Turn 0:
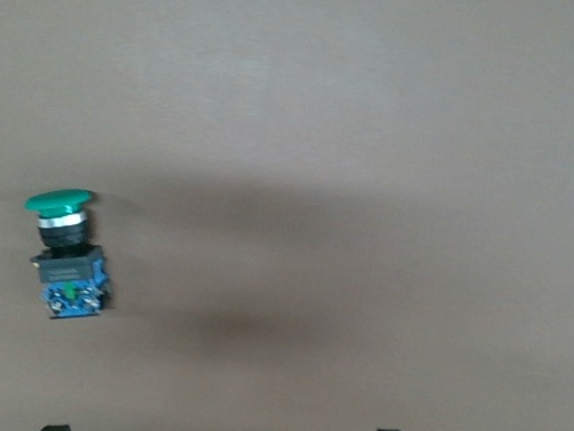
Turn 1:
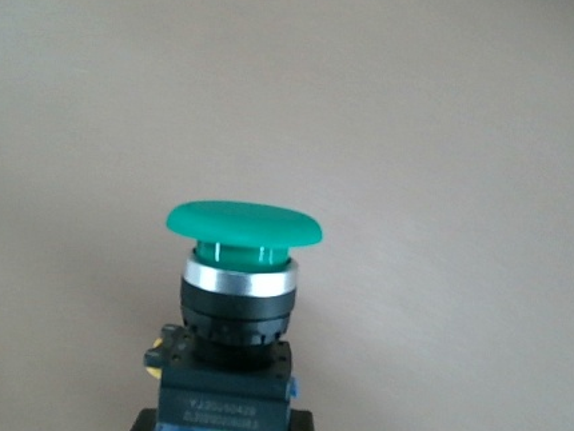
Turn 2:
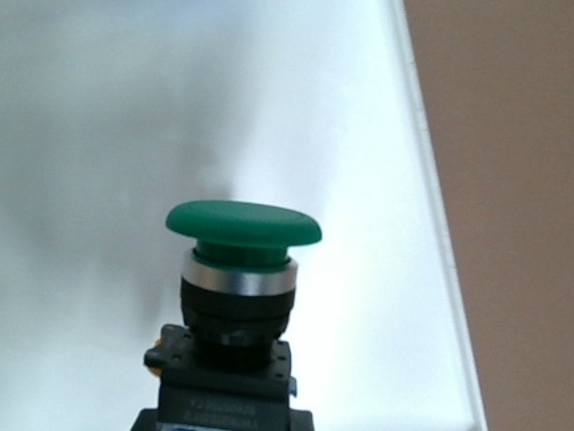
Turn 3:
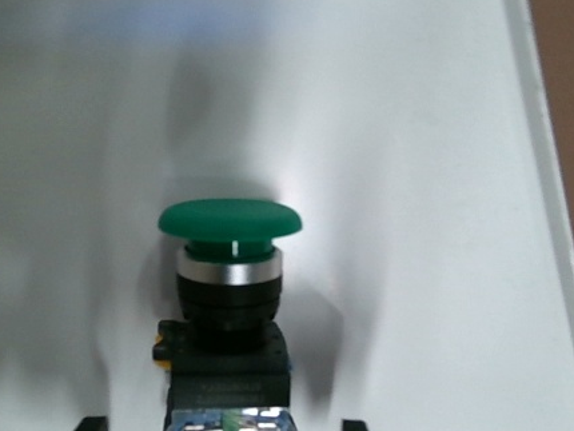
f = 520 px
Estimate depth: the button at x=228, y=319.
0.139 m
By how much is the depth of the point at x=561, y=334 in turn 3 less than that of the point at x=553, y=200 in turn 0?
0.157 m
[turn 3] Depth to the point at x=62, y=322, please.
0.157 m
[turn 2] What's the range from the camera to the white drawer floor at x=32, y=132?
0.208 m
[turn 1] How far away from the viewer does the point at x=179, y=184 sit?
0.338 m
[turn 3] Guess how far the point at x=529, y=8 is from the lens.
0.182 m
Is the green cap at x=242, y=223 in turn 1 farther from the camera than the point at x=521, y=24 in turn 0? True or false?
false
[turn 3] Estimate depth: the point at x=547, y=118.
0.185 m
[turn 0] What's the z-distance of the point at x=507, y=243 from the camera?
0.353 m
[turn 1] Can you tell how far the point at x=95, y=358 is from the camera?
0.326 m
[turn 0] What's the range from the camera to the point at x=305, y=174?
0.338 m
